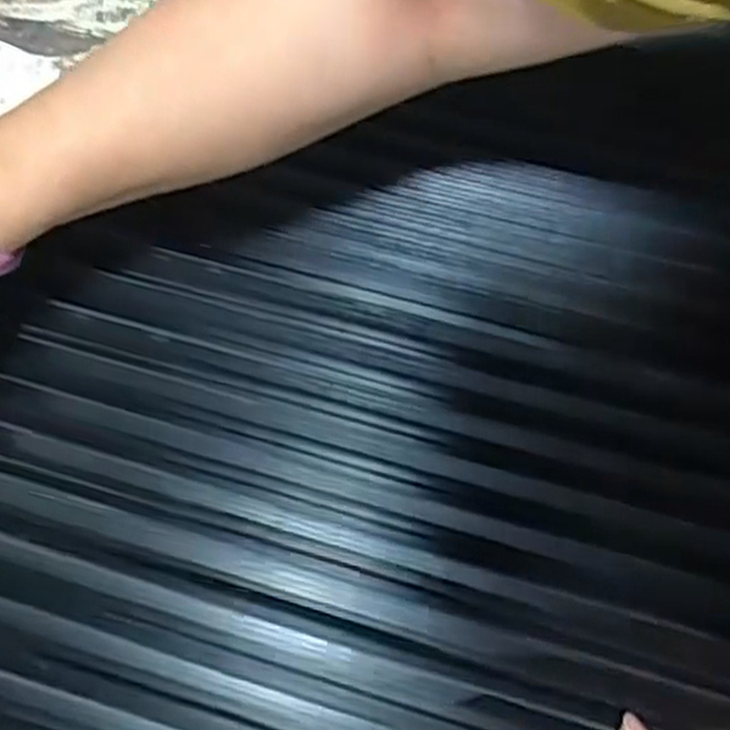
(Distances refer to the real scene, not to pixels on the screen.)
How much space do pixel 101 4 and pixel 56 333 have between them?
273 mm

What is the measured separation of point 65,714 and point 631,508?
0.22 metres

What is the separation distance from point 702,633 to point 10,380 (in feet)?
0.95

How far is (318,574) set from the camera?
1.143 ft

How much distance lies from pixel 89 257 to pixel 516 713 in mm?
254

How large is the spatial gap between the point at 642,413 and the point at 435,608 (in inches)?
4.61

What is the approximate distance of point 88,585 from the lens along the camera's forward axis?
34.6cm

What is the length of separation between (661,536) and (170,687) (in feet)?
0.63

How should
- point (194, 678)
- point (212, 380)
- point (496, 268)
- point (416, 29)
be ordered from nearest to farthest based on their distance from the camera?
point (416, 29) < point (194, 678) < point (212, 380) < point (496, 268)

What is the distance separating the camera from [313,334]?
38.9 cm

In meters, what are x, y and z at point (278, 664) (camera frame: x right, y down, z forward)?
(-0.032, 0.107, 0.337)

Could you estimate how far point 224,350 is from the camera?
1.251ft

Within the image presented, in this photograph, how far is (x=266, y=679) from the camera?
0.34 meters

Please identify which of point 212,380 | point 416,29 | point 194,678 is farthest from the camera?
point 212,380

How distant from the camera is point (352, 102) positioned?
0.32 metres

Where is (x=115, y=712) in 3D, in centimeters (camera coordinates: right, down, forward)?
(-8.8, 11.9, 32.6)

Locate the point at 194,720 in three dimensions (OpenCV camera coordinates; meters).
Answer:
(-0.060, 0.123, 0.329)

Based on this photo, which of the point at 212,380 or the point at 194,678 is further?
the point at 212,380

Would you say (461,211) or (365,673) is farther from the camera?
(461,211)

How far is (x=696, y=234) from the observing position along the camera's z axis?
424mm

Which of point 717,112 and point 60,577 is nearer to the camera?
point 60,577

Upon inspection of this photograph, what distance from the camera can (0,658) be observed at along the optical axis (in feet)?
1.09

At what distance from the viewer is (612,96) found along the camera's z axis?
0.43 m
